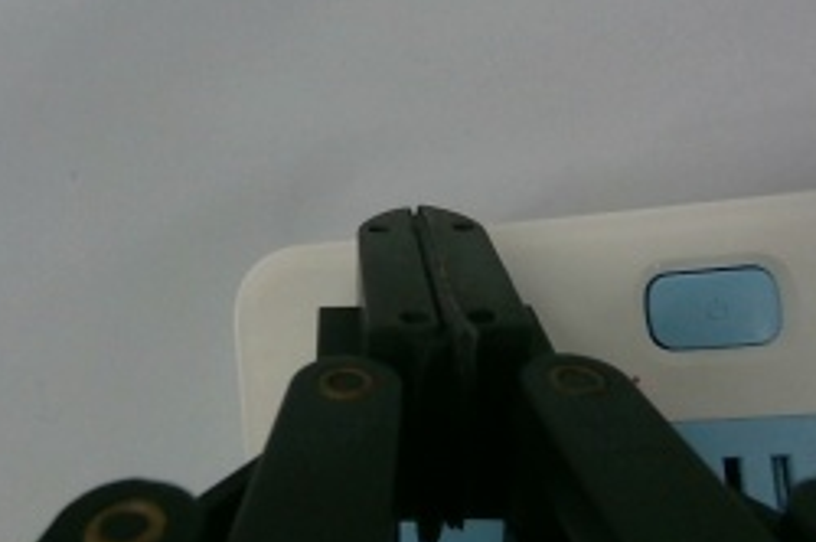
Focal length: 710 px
### How much distance separates the camera from the small blue button in m?
0.103m

### Determine whether the small blue button is wider than 0.03m. True or false?
false

### Give me a length estimate for the small blue button. (Unit: m)
0.018m

